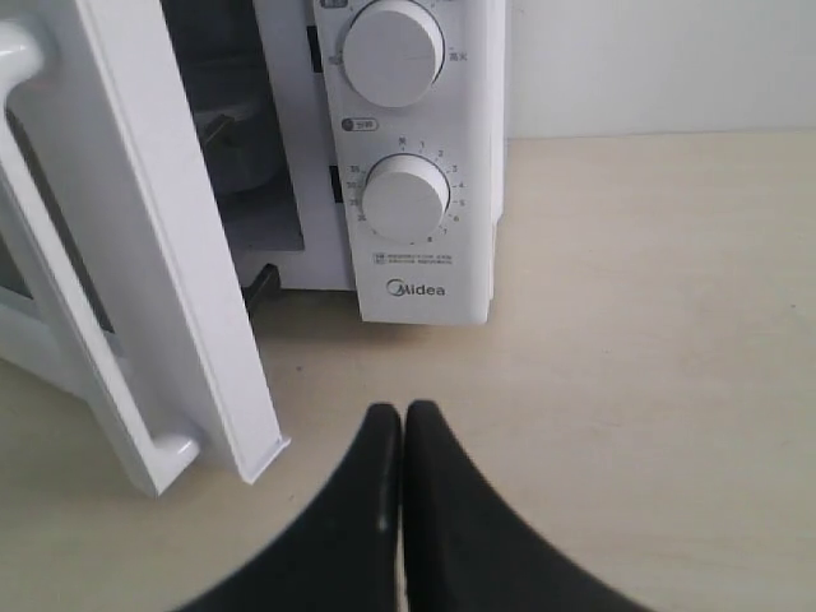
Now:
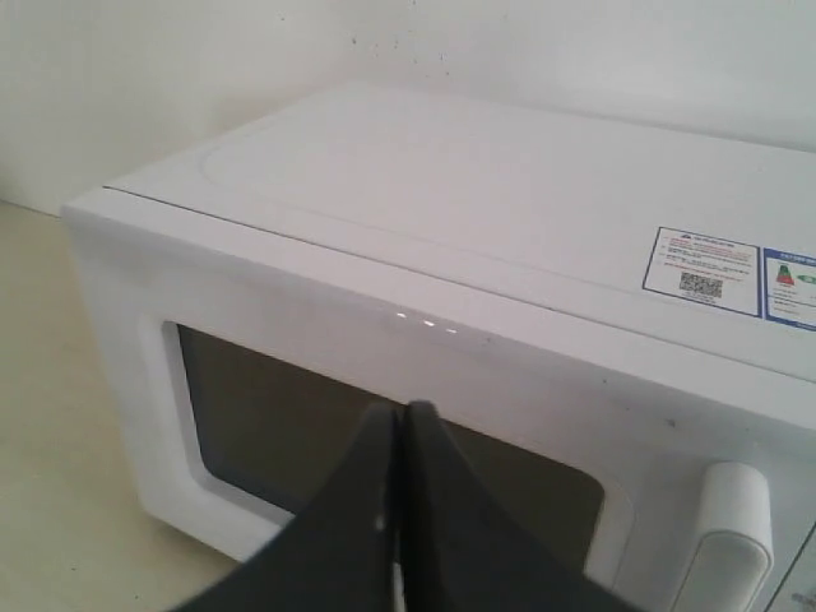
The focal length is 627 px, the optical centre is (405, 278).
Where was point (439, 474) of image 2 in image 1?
on the gripper
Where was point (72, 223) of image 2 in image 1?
out of view
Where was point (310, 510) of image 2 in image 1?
on the gripper
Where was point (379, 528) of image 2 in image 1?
on the gripper
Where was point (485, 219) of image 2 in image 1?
out of view
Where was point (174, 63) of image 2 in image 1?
out of view
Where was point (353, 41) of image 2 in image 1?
out of view
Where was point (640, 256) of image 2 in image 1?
out of view
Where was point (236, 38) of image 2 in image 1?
out of view
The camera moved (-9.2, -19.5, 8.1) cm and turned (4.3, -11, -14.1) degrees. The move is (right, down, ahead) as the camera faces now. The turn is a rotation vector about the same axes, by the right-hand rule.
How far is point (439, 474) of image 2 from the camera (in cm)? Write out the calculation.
In image 1: it moves with the camera, so can't triangulate
Depth by eye ≈ 8.8 cm
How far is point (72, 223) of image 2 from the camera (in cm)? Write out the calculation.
In image 1: out of view, so can't triangulate
Depth by eye ≈ 33.1 cm
